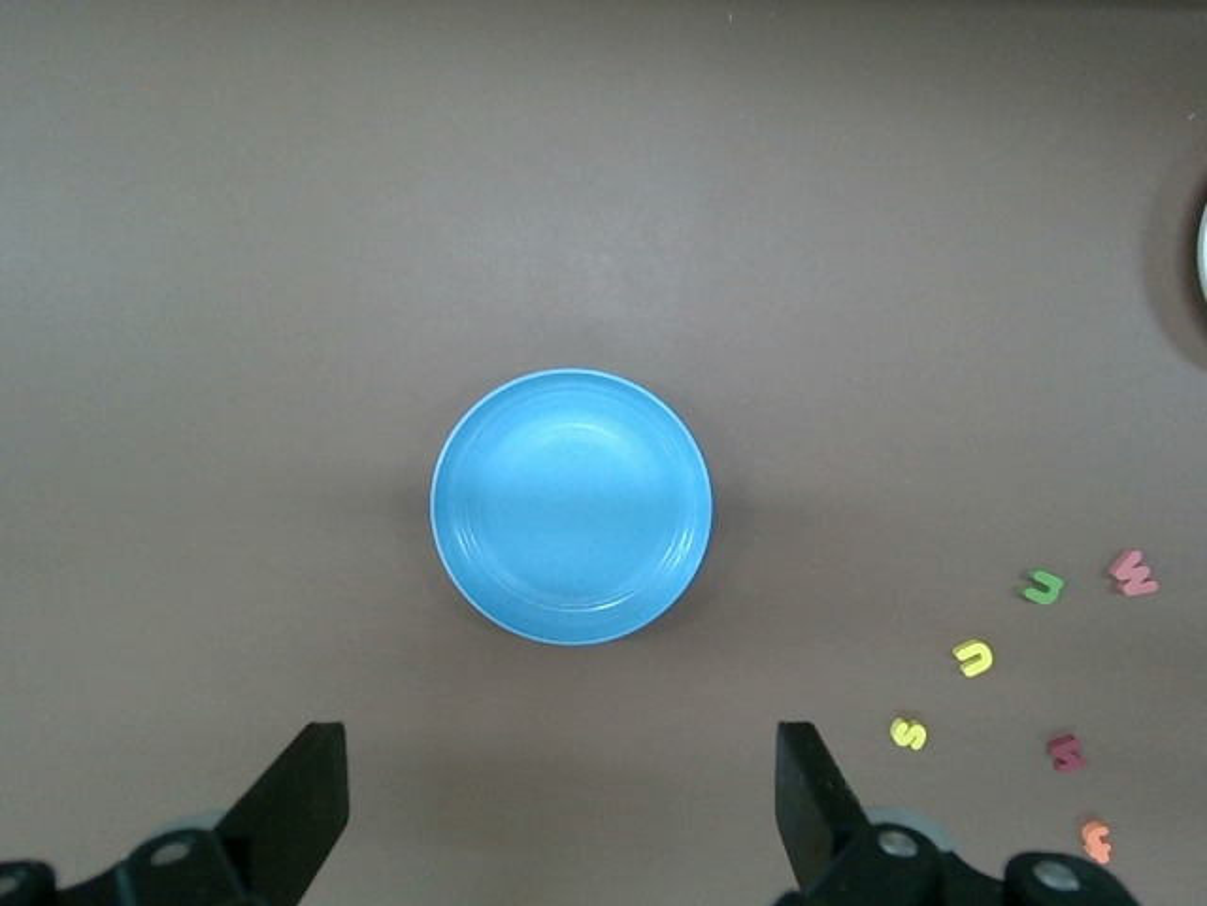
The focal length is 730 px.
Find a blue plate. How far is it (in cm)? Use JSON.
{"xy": [572, 495], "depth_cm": 53.0}
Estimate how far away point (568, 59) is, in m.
0.498
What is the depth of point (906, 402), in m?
0.530
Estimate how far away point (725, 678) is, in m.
0.556
